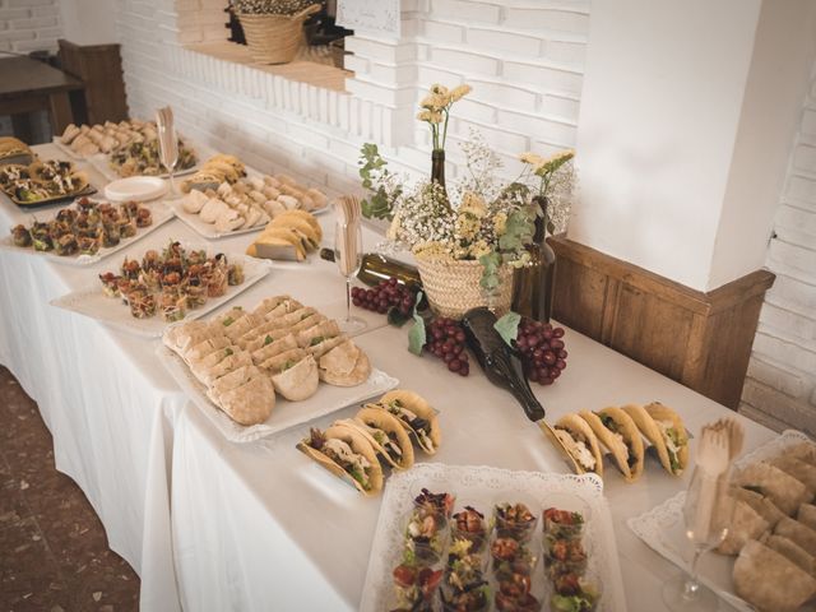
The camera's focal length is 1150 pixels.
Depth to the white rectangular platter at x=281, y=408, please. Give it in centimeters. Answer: 182 centimeters
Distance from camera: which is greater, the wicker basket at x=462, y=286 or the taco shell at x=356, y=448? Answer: The wicker basket
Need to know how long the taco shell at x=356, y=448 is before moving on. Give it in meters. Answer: 0.13 meters
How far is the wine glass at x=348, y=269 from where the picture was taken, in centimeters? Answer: 205 centimeters
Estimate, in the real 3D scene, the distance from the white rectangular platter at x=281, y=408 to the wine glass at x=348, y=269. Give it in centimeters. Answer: 34 centimeters
